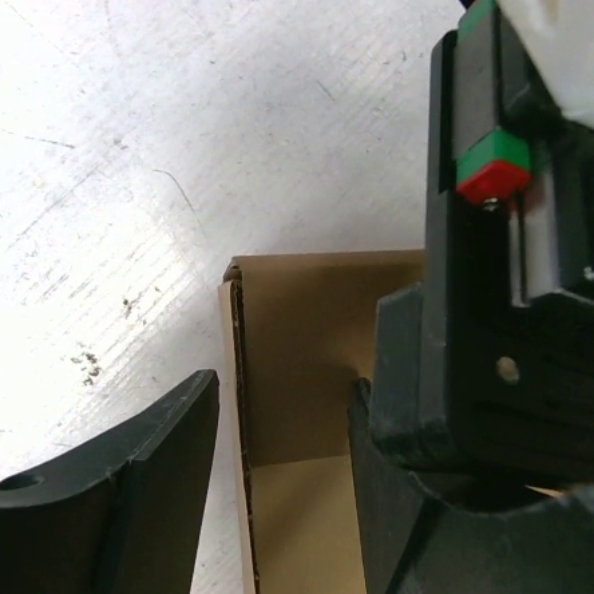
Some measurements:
What lateral offset do the fingertips have to make up to be aligned with the cardboard at (299, 313)?
Answer: 0.005 m to the right
How far does the hand have to reach forward to get level with the cardboard at (299, 313)?
(a) 0.038 m (b) 0.020 m
Answer: b
